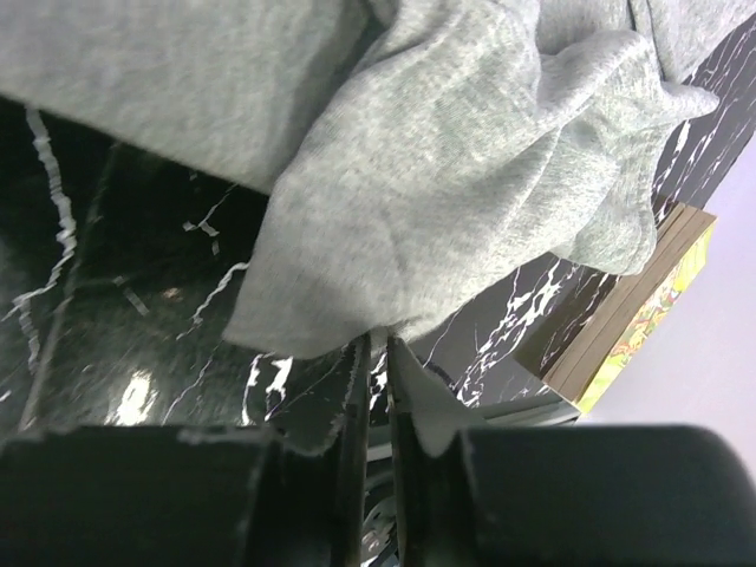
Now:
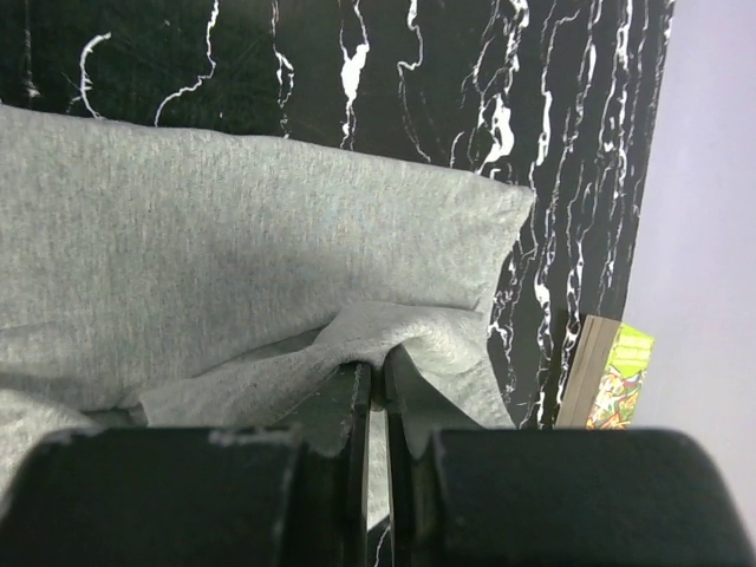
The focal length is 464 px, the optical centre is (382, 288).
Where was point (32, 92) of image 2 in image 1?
out of view
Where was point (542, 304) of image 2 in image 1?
[675, 150]
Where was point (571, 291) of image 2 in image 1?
[691, 160]
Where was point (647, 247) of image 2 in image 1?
[735, 175]
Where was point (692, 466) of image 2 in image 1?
on the gripper
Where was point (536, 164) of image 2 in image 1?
out of view
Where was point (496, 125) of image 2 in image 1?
out of view
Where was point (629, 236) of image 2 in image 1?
[738, 147]
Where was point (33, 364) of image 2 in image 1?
out of view
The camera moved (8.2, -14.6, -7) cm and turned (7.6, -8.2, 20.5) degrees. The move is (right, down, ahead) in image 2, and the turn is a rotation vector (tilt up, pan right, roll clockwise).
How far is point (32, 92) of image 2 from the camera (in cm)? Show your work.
Same point in image 1: out of view, so can't triangulate
Depth ≈ 14.6 cm
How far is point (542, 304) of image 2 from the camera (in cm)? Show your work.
Same point in image 1: (675, 150)
Lens distortion: small
With the camera's turn undone = (675, 150) rotated by (-7.6, 8.2, -20.5) degrees = (697, 94)
Parallax in y = 94 - 304 = -210 px
Pixels from centre = 94 - 288 = -194 px
Depth = (focal length × move down - pixels from centre × move ahead) / parallax = (464 × (-14.6) - (-194) × (-7)) / (-210) = (-6774.4 - 1358) / (-210) = -8132.4 / (-210) = 38.7 cm
